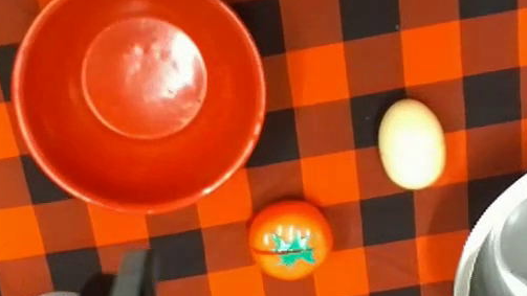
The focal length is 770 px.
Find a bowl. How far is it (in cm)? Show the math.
Pixel: (140, 90)
Edges: (26, 35), (252, 148)
Size in pixels = √((252 - 26)² + (148 - 35)²) = 253 px
Actual size ≈ 16.4 cm
Distance from the camera = focal length · actual size / size in pixels = 770 · 16.4 / 253 = 49.9 cm
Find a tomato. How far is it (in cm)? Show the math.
Pixel: (289, 240)
Edges: (254, 257), (327, 220)
Size in pixels = √((327 - 254)² + (257 - 220)²) = 82 px
Actual size ≈ 5.9 cm
Distance from the camera = focal length · actual size / size in pixels = 770 · 5.9 / 82 = 55.4 cm
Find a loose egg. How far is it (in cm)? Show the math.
Pixel: (411, 143)
Edges: (403, 98), (420, 189)
Size in pixels = √((420 - 403)² + (189 - 98)²) = 93 px
Actual size ≈ 6.4 cm
Distance from the camera = focal length · actual size / size in pixels = 770 · 6.4 / 93 = 53.0 cm
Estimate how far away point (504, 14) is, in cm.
52.8
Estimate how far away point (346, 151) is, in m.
0.563
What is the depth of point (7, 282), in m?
0.604
